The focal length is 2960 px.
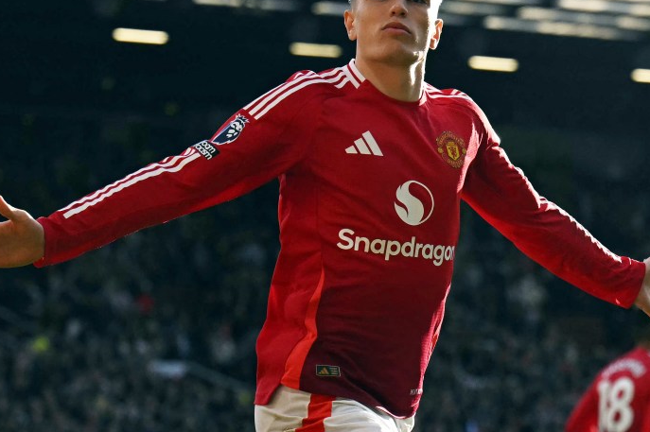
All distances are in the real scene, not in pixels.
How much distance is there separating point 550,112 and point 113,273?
14.6 meters

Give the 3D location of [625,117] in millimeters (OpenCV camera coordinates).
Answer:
(6582, -2152, 64615)

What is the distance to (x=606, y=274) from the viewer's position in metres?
9.79

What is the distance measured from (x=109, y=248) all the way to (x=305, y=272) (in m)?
46.1

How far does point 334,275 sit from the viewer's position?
341 inches

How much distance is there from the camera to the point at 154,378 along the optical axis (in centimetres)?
4546

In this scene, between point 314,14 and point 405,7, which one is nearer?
point 405,7

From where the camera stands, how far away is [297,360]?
8.63 meters

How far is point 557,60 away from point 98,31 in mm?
11005

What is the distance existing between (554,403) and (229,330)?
19.1ft

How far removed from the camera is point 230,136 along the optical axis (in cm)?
858

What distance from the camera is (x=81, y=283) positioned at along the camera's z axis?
51.0 metres

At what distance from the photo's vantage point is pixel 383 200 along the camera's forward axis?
8.71 meters

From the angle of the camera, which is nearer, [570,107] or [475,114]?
[475,114]

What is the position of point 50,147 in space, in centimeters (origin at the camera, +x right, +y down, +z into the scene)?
(-534, -133, 5763)

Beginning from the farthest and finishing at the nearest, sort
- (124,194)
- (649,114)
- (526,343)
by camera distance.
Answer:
(649,114) > (526,343) > (124,194)

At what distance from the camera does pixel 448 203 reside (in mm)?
8958

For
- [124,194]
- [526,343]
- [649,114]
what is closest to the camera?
[124,194]

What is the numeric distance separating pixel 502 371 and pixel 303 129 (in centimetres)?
4332

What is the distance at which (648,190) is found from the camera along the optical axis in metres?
67.0

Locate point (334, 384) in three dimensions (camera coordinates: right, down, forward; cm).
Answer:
(3, 49, 858)

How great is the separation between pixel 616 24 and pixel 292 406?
1920 inches

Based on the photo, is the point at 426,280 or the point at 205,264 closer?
the point at 426,280
